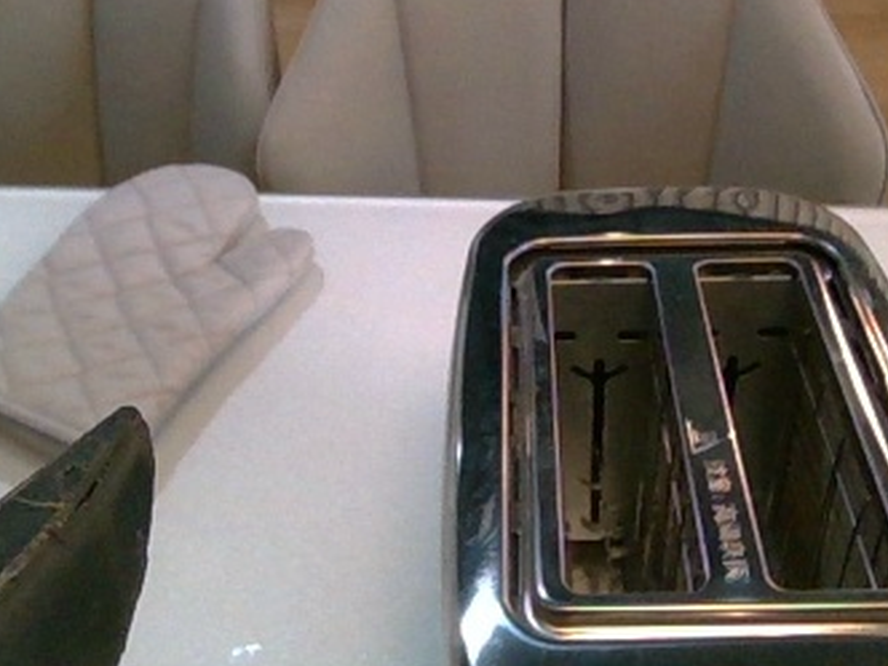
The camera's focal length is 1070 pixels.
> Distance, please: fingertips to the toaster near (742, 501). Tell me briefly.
About 21.1 cm.
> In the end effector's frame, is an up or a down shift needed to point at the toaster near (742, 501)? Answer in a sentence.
It's down.
